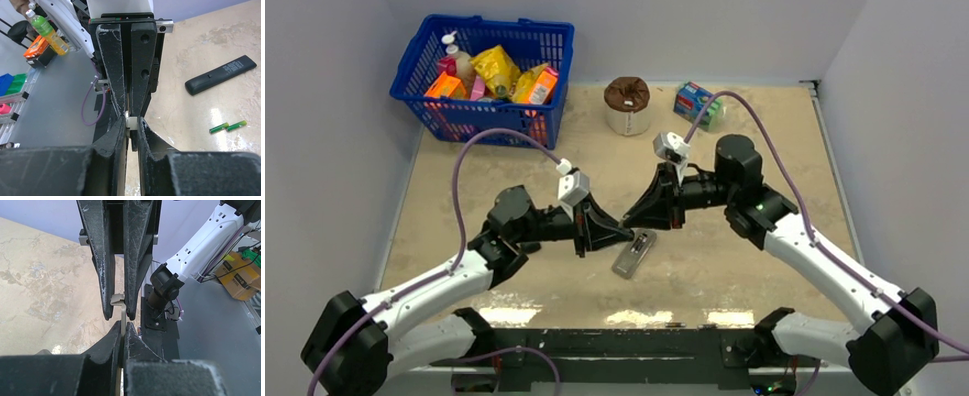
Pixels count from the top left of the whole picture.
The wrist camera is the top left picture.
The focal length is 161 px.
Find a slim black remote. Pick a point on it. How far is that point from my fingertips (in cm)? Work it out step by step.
Where the fingertips would meet: pixel (132, 119), depth ≈ 14.9 cm
Slim black remote: pixel (221, 75), depth ≈ 42.8 cm
Ahead = object depth - fingertip depth = 42.8 - 14.9 = 27.9 cm
Right of the fingertips ≈ 23.6 cm
Down from the fingertips ≈ -8.5 cm
Distance = √(ahead² + right² + down²) = √(27.9² + 23.6² + (-8.5)²) = 37.5 cm
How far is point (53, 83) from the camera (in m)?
0.712
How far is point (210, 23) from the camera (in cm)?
56.6
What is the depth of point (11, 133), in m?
0.636
